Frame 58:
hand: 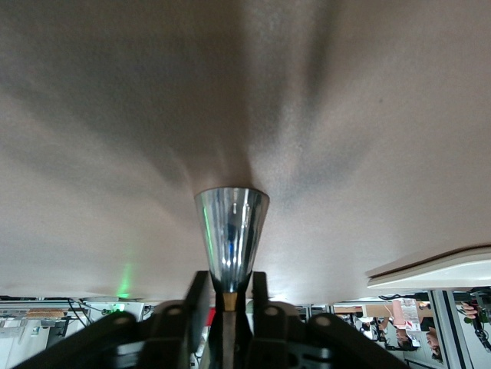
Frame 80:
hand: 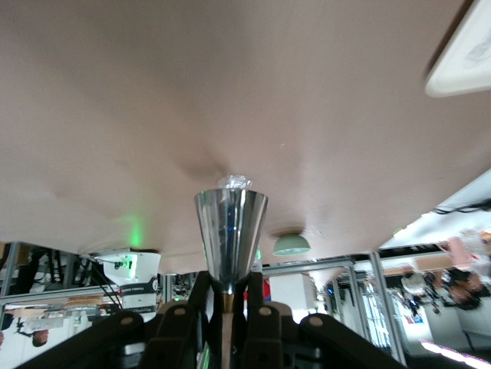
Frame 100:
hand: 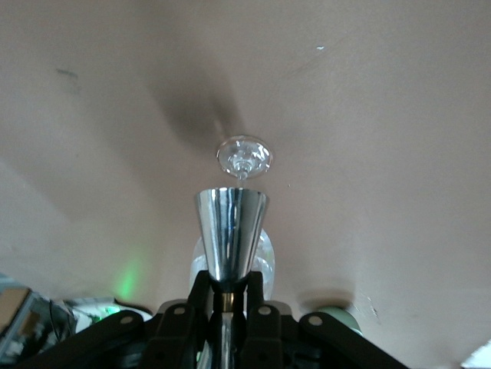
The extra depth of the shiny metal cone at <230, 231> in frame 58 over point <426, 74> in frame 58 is 64 mm.
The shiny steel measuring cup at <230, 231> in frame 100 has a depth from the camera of 144 mm.
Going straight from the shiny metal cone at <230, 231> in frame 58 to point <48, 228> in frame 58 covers 150 mm.
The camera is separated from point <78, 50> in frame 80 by 262 mm.
